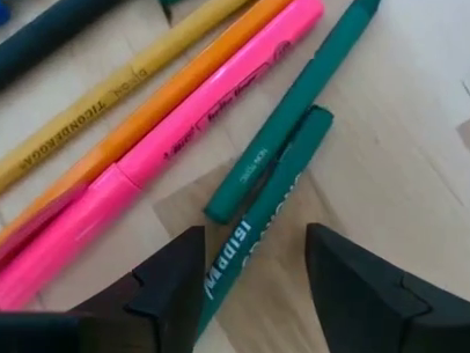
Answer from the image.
1. Euclidean distance, fingertips → the dark green pen located at column 258, row 223 (millimeters)? A rough figure will do. Spell it out.
Seven millimetres.
